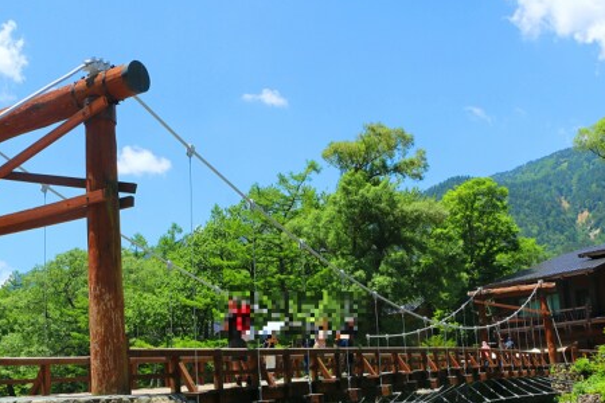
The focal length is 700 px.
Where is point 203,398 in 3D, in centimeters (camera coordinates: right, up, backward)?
(-122, -244, -861)

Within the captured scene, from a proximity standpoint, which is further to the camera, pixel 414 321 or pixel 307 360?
pixel 414 321

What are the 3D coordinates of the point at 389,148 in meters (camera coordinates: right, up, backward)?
(3.82, 2.33, -31.16)

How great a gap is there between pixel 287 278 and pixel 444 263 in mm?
6041

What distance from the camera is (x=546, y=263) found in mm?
32375

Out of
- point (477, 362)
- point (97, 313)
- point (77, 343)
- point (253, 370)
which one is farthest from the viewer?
point (77, 343)

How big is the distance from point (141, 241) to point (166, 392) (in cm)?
3263

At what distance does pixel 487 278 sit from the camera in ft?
119

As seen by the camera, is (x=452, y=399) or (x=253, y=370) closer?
(x=253, y=370)

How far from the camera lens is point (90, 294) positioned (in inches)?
304

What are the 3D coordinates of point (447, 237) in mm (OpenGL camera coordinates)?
(6669, -1652, -32521)

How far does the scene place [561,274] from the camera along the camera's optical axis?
28.8 m

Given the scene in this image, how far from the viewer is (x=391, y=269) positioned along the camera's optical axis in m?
25.3

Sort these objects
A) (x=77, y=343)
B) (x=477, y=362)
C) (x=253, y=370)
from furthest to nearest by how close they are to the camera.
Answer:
(x=77, y=343) → (x=477, y=362) → (x=253, y=370)

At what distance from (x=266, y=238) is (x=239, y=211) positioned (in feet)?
10.7

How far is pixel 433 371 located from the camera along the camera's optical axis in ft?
51.1

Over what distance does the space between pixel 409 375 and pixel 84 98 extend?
904cm

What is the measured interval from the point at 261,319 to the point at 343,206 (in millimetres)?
13488

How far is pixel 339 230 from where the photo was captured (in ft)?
87.9

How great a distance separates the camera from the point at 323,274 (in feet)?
86.8

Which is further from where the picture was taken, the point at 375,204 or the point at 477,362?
the point at 375,204

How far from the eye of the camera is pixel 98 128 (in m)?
8.11

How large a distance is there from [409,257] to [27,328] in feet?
48.0
